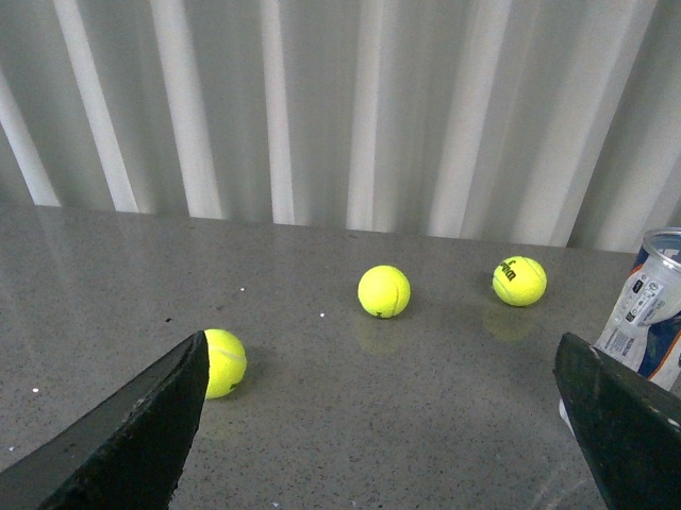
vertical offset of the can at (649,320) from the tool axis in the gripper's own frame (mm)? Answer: The up/down offset of the can at (649,320) from the tool axis, in the gripper's own frame, is 130 millimeters down.
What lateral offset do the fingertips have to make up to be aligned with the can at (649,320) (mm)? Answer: The lateral shift required before the jaws line up with the can at (649,320) is 228 millimeters right.
